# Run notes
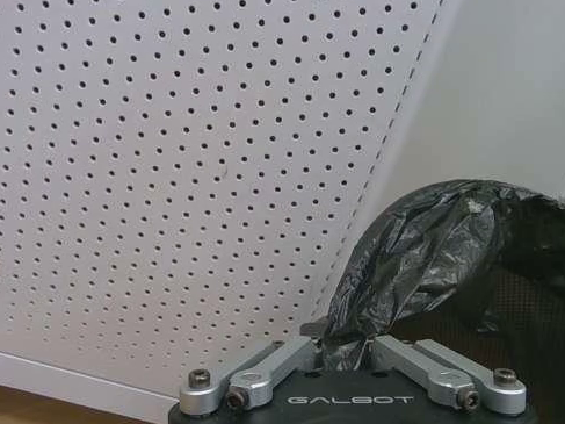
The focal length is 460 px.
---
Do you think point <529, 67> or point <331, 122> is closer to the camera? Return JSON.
{"estimate": "point <331, 122>"}
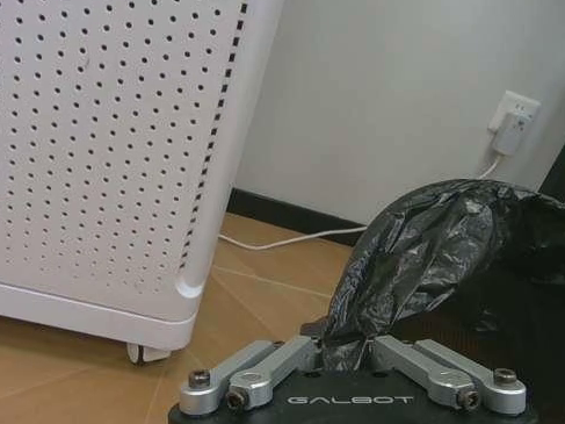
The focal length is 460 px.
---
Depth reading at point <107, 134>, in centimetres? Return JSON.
{"estimate_cm": 43.0}
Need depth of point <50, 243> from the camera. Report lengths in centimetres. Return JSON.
{"estimate_cm": 47.9}
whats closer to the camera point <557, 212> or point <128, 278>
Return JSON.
{"estimate": "point <557, 212>"}
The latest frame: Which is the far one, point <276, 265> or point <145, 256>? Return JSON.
{"estimate": "point <276, 265>"}
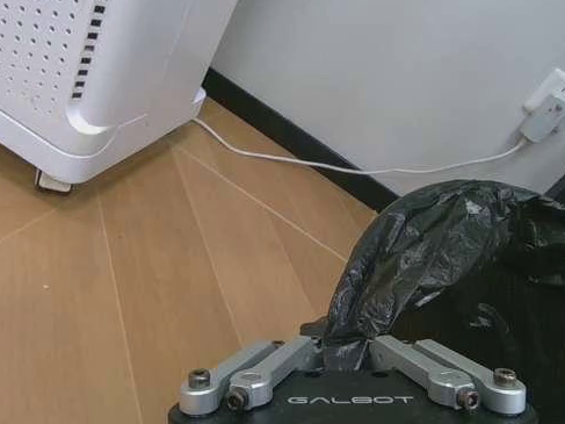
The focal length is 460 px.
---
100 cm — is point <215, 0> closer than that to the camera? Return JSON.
{"estimate": true}
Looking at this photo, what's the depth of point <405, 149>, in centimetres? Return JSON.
{"estimate_cm": 93.2}
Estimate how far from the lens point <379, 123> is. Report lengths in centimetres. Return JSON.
{"estimate_cm": 92.8}
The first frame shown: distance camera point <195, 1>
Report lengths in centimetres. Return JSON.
{"estimate_cm": 34.3}
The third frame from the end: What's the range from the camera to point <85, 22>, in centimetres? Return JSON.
{"estimate_cm": 35.5}
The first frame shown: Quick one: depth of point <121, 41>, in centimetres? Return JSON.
{"estimate_cm": 35.7}
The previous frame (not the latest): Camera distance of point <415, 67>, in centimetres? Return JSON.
{"estimate_cm": 90.0}
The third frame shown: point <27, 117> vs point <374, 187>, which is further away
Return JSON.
{"estimate": "point <374, 187>"}
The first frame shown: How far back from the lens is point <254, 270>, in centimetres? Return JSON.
{"estimate_cm": 42.0}
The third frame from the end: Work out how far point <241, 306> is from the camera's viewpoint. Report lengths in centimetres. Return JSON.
{"estimate_cm": 43.5}
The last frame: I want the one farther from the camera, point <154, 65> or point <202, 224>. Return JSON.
{"estimate": "point <202, 224>"}
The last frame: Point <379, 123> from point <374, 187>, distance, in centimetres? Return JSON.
{"estimate_cm": 13.9}
